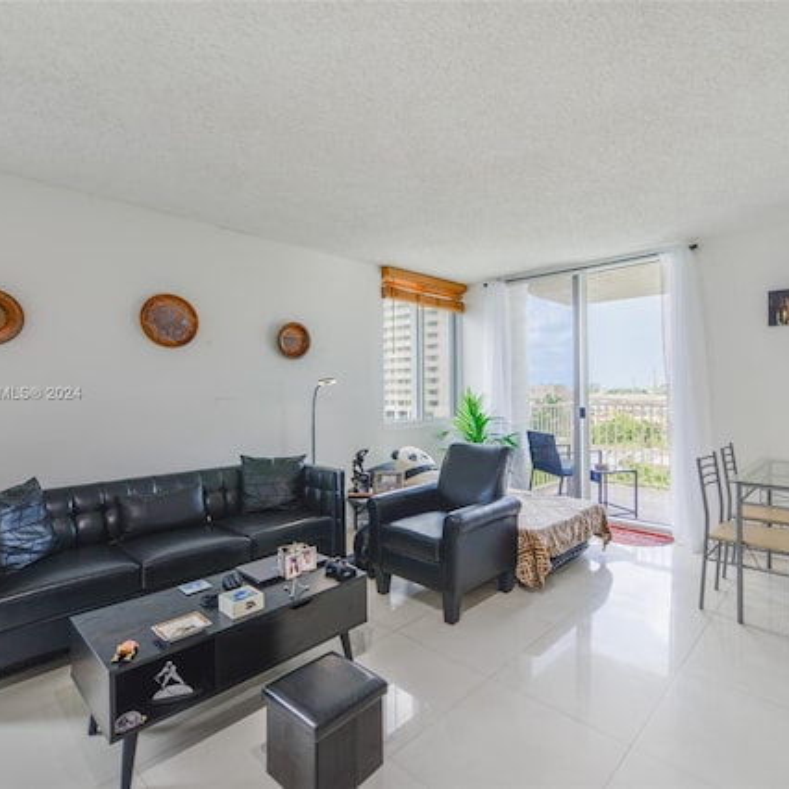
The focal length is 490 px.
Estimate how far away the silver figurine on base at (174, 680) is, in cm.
183.8
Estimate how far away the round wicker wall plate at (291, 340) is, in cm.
420.7
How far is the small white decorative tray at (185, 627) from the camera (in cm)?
184.6
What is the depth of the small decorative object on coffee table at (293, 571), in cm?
237.1
